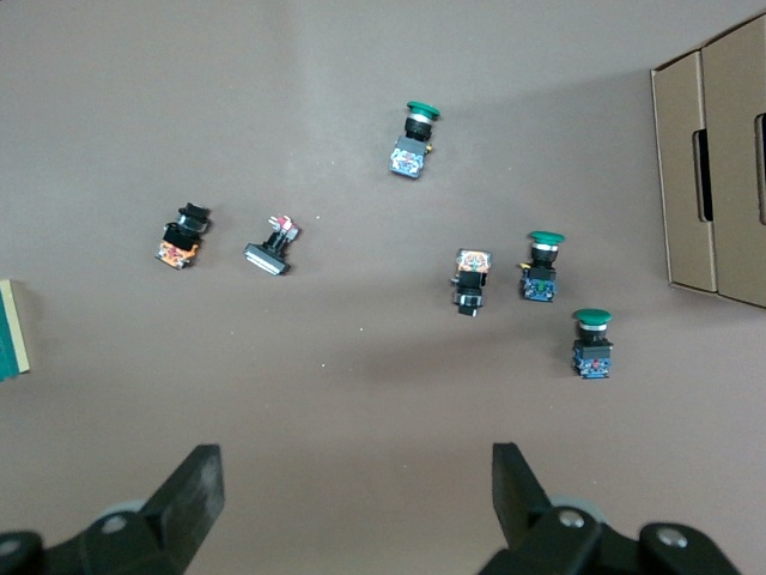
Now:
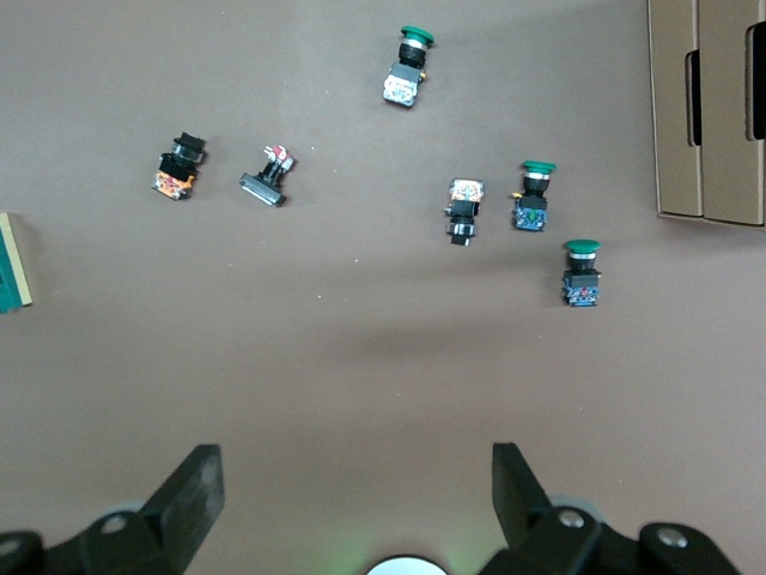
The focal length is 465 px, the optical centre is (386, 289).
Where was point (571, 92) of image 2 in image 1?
[578, 164]
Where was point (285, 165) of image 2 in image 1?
[290, 235]
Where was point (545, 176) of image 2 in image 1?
[553, 247]
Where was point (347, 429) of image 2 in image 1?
[351, 502]
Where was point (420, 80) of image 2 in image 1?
[426, 153]
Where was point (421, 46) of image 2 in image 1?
[427, 120]
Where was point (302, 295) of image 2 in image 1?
[305, 364]
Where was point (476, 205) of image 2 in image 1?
[484, 276]
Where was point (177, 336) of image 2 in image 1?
[176, 404]
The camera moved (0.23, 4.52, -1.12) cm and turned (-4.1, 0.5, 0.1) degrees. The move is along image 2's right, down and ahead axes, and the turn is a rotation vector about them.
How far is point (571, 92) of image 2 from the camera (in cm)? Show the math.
In image 1: (578, 164)
Lens distortion: small
Corrected for the turn = (578, 164) rotated by (4.1, -0.5, -0.1) degrees = (577, 128)
Shift in y = 128 − 92 = 36 px
Pixels from centre = 128 − 289 = -161 px
Depth = (focal length × move down − pixels from centre × move ahead) ÷ shift = (465 × 4.52 − (-161) × (-1.12)) ÷ 36 = (2101.8 − 180.32) ÷ 36 = 1921.48 ÷ 36 = 53.4 cm
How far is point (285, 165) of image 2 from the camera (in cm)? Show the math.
In image 1: (290, 235)
Lens distortion: small
Corrected for the turn = (290, 235) rotated by (4.1, -0.5, -0.1) degrees = (285, 201)
Shift in y = 201 − 165 = 36 px
Pixels from centre = 201 − 289 = -88 px
Depth = (focal length × move down − pixels from centre × move ahead) ÷ shift = (465 × 4.52 − (-88) × (-1.12)) ÷ 36 = (2101.8 − 98.56) ÷ 36 = 2003.24 ÷ 36 = 55.6 cm
